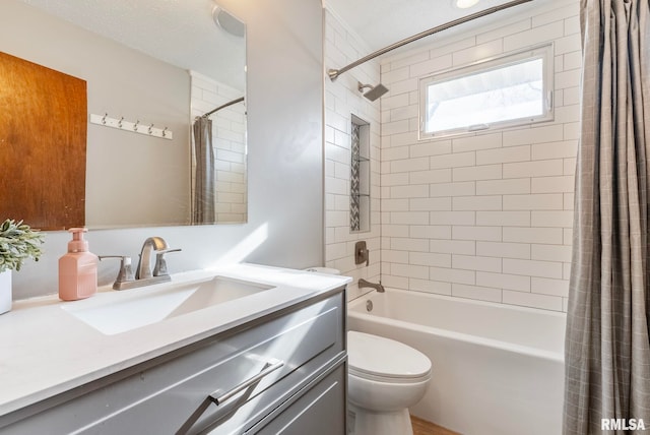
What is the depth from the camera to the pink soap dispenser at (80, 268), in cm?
81.9
